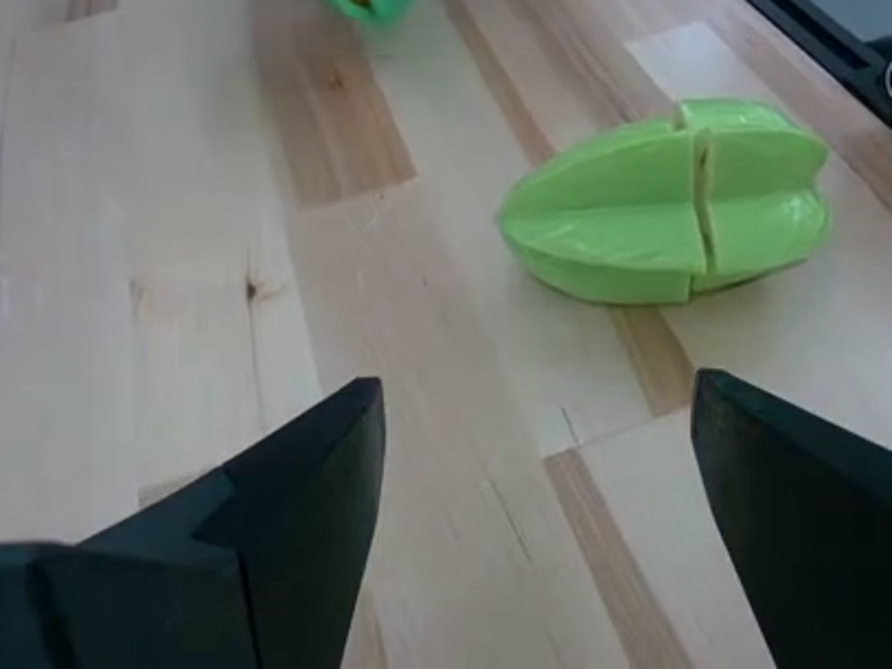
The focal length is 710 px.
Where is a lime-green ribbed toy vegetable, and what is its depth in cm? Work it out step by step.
Pixel: (673, 207)
Endpoints: (521, 262), (825, 149)
Size in the image = √((825 − 521)² + (262 − 149)²) = 324 px
Actual size ≈ 7.7 cm
Distance = focal length × actual size ÷ size in the image = 710 × 7.7 ÷ 324 = 16.9 cm
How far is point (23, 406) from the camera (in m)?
0.184
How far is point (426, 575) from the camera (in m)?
0.152
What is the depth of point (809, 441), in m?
0.079
